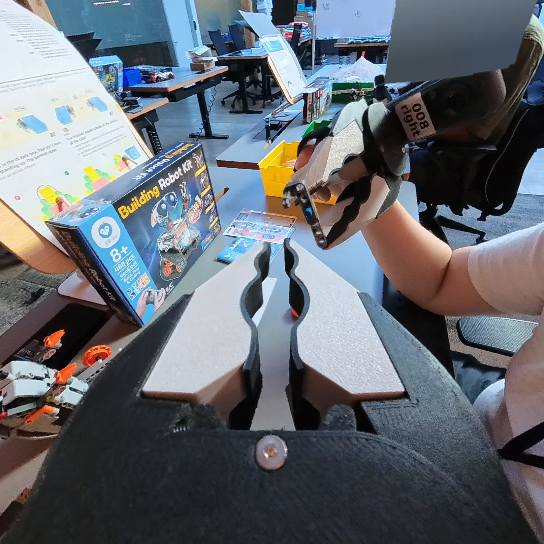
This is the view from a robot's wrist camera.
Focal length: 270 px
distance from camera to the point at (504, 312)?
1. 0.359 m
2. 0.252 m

1

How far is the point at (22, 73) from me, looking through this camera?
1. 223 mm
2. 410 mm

2

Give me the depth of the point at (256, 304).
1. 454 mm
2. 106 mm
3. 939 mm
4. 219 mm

2

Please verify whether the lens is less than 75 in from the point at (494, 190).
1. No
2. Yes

2

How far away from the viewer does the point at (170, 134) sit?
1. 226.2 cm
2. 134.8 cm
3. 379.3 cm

3

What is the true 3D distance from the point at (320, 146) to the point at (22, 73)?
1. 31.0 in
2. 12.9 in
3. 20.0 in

3

